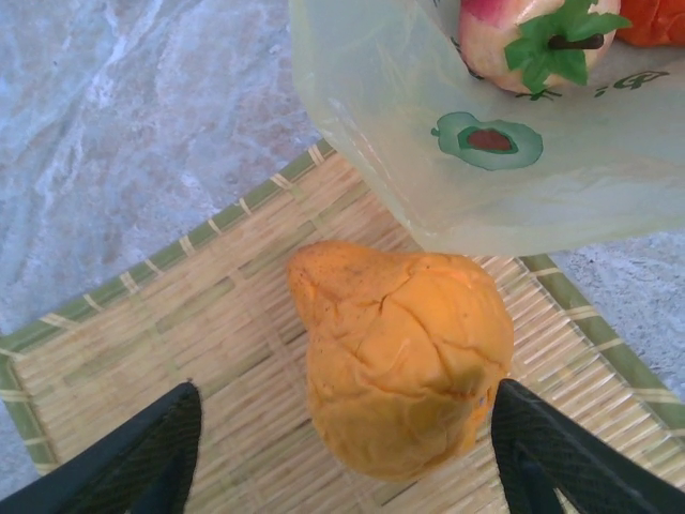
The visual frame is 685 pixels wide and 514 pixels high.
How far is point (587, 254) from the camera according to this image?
16.7 cm

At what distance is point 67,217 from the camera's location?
0.216m

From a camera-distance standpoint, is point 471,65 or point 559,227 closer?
point 559,227

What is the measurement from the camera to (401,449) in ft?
0.337

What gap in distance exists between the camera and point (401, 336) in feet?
0.334

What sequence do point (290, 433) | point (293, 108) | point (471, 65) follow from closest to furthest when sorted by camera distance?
point (290, 433)
point (471, 65)
point (293, 108)

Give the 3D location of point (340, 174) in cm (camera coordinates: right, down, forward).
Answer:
(0.0, -3.6, 18.0)

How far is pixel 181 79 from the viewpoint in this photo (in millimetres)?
231

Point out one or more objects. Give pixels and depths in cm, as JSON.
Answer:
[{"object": "tan woven mat", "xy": [161, 321], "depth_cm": 17.9}, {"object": "green leaf", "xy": [526, 43], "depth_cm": 15.7}, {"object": "orange pear-shaped fruit", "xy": [401, 353], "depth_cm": 10.1}]

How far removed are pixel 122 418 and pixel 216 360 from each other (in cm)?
4.4

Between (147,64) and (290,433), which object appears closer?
(290,433)

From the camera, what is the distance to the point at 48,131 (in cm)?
23.7

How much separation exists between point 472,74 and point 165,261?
0.525 ft

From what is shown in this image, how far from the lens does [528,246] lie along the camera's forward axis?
108 millimetres

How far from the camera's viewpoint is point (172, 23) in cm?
24.6

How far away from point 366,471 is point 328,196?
0.110m

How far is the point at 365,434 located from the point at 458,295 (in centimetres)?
4.2

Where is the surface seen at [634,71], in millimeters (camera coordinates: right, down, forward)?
(130, -83, 184)
